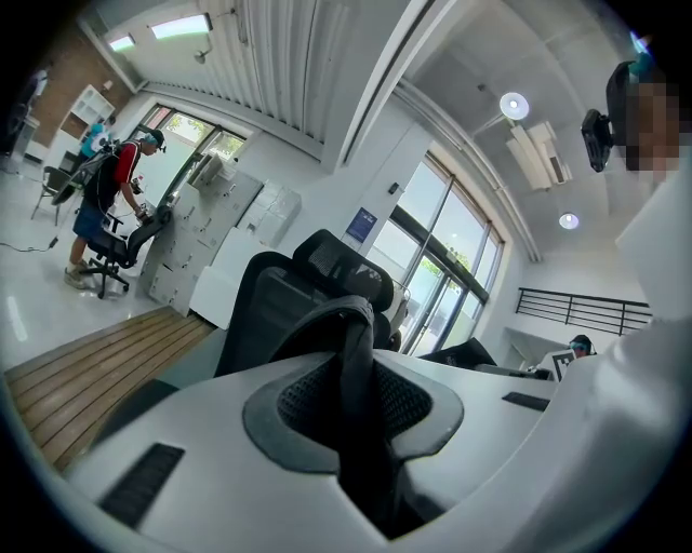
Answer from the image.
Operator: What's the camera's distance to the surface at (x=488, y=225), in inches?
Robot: 139.6 in
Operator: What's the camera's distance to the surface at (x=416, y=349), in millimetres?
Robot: 3008 mm
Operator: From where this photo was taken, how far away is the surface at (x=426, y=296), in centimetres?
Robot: 303.8 cm
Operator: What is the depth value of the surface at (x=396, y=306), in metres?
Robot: 2.240 m
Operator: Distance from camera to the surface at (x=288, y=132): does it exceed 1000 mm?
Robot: yes
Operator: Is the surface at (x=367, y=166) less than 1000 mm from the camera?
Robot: no
